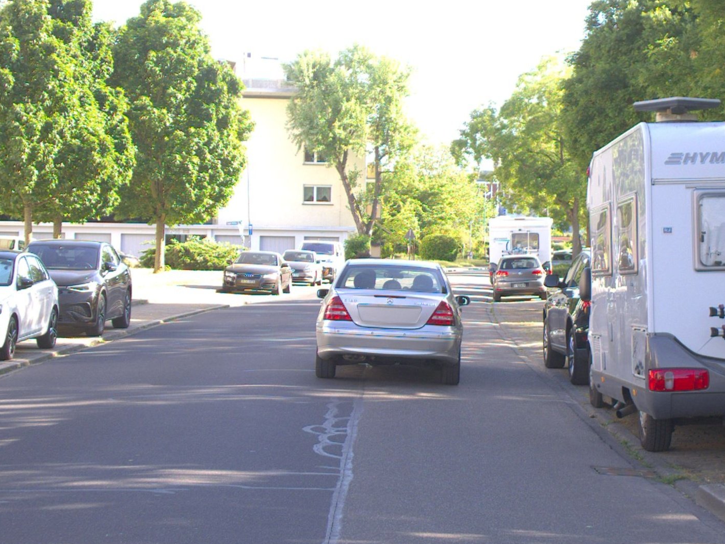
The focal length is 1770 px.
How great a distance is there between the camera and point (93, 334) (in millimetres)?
29191

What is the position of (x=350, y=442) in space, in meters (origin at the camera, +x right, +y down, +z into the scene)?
(-0.10, 1.35, 14.18)

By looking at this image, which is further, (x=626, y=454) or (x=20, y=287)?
(x=20, y=287)

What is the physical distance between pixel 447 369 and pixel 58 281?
8.00 m

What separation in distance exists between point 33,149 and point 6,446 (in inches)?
1522

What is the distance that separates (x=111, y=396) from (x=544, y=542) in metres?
9.13

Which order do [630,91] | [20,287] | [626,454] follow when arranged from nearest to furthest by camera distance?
[626,454] → [20,287] → [630,91]

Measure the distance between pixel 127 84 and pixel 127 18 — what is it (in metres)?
7.66

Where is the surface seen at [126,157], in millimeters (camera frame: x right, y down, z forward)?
(-7021, -3370, 52591)

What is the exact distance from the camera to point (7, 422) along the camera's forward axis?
605 inches

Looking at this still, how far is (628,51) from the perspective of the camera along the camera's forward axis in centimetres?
4318

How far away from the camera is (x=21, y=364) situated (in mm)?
22723

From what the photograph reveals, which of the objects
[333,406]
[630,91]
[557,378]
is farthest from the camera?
[630,91]

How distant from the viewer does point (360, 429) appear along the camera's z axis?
15034 mm

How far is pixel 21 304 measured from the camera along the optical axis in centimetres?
2357

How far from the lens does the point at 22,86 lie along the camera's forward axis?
51336 millimetres

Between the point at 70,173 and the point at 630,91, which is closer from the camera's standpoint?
the point at 630,91

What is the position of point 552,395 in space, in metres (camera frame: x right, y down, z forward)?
(2.11, 1.36, 19.65)

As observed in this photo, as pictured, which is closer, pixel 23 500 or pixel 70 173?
pixel 23 500

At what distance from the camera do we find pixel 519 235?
209ft

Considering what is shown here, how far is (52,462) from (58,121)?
39970 millimetres

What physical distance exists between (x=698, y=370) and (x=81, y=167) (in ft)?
135

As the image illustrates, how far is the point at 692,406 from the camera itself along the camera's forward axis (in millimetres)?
13284
